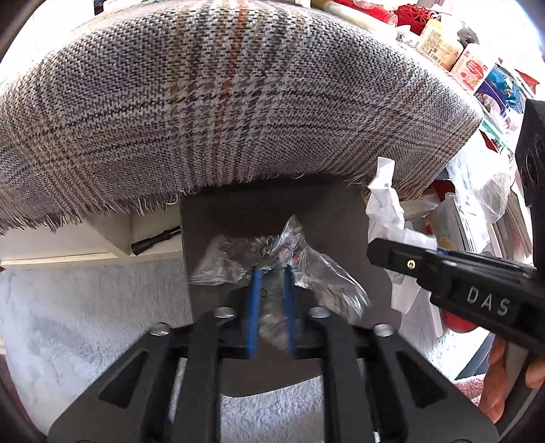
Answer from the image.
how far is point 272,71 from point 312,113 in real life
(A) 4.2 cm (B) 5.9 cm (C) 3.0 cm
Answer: A
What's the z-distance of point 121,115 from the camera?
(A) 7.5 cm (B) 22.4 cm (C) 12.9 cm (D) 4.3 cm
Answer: A
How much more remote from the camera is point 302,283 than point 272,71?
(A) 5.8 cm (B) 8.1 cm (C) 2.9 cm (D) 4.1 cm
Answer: B
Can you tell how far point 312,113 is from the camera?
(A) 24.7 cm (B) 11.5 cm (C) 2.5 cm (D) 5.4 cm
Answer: B
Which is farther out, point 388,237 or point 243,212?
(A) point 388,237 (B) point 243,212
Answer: B
